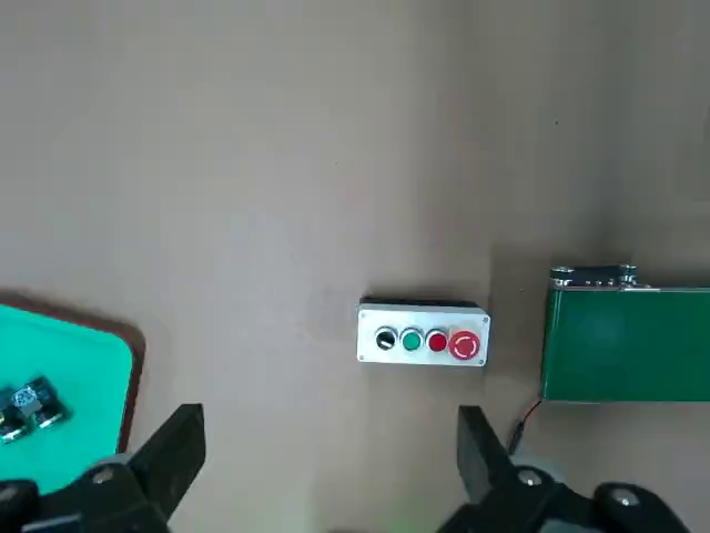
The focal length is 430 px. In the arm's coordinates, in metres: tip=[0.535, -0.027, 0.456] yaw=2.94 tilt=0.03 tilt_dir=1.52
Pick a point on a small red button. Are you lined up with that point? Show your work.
Small red button: pixel (464, 344)
Where the gripper would land: (355, 258)
Offset right in the image ≈ 0.139 m
Offset up in the image ≈ -0.099 m
Image right, in the arm's axes = (cos(yaw), sin(yaw)) = (cos(2.94), sin(2.94)) = (-0.980, 0.200)
Image up, in the arm's axes = (-sin(yaw), cos(yaw)) = (-0.200, -0.980)
Move = offset right × image right + offset up × image up = 0.139 × (-0.980, 0.200) + (-0.099) × (-0.200, -0.980) = (-0.116, 0.125) m
Target = tip + move = (0.535, -0.027) + (-0.116, 0.125) = (0.419, 0.098) m
Length of the move = √((-0.116)² + 0.125²) = 0.171 m
Lined up (within 0.02 m)? 0.171 ≥ 0.02, so no
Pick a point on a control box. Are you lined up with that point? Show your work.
Control box: pixel (442, 333)
Where the gripper would land: (355, 258)
Offset right in the image ≈ 0.112 m
Offset up in the image ≈ -0.088 m
Image right, in the arm's axes = (cos(yaw), sin(yaw)) = (cos(2.94), sin(2.94)) = (-0.980, 0.200)
Image up, in the arm's axes = (-sin(yaw), cos(yaw)) = (-0.200, -0.980)
Move = offset right × image right + offset up × image up = 0.112 × (-0.980, 0.200) + (-0.088) × (-0.200, -0.980) = (-0.092, 0.109) m
Target = tip + move = (0.535, -0.027) + (-0.092, 0.109) = (0.443, 0.082) m
Length of the move = √((-0.092)² + 0.109²) = 0.143 m
Lined up (within 0.02 m)? 0.143 ≥ 0.02, so no
